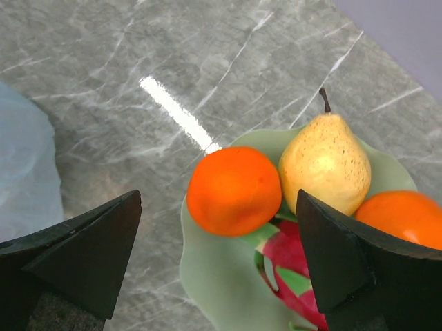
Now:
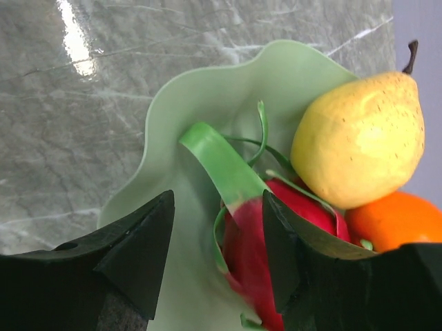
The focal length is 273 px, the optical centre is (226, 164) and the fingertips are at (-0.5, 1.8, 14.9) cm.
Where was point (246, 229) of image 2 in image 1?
[274, 258]
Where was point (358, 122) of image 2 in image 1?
[293, 170]
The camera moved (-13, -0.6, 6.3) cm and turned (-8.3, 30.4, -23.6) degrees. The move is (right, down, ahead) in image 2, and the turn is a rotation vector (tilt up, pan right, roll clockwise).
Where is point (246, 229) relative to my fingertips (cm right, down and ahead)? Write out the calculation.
Same point in image 1: (274, 258)
Lens distortion: small
Without the rotation = (274, 258) rotated by (8.3, -30.4, 23.6) degrees = (93, 202)
Parallax in x = 93 - 246 = -153 px
Pixels from centre = 93 - 226 = -133 px
Depth = (focal length * move right - pixels from centre * move ahead) / parallax = (273 * (-13) - (-133) * 6.3) / (-153) = (-3549 - (-837.9)) / (-153) = -2711.1 / (-153) = 17.7 cm
Right of the camera = (x - centre x) * depth / focal length = (246 - 226) * 17.7 / 273 = 1.3 cm
Down from the camera = (y - centre y) * depth / focal length = (229 - 164) * 17.7 / 273 = 4.2 cm
From the fingertips = (right, down, depth) - fingertips = (1.3, 4.2, 17.7) - (-0.5, 1.8, 14.9) = (1.8, 2.4, 2.8) cm
Between the fingers? no
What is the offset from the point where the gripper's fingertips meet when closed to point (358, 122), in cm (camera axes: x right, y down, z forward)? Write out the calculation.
Same point in image 1: (293, 170)
Lens distortion: small
Without the rotation = (293, 170) rotated by (8.3, -30.4, 23.6) degrees = (149, 127)
Parallax in x = 149 - 358 = -209 px
Pixels from centre = 149 - 226 = -77 px
Depth = (focal length * move right - pixels from centre * move ahead) / parallax = (273 * (-13) - (-77) * 6.3) / (-209) = (-3549 - (-485.1)) / (-209) = -3063.9 / (-209) = 14.7 cm
Right of the camera = (x - centre x) * depth / focal length = (358 - 226) * 14.7 / 273 = 7.1 cm
Down from the camera = (y - centre y) * depth / focal length = (122 - 164) * 14.7 / 273 = -2.3 cm
From the fingertips = (right, down, depth) - fingertips = (7.1, -2.3, 14.7) - (-0.5, 1.8, 14.9) = (7.6, -4.1, -0.2) cm
Between the fingers? no
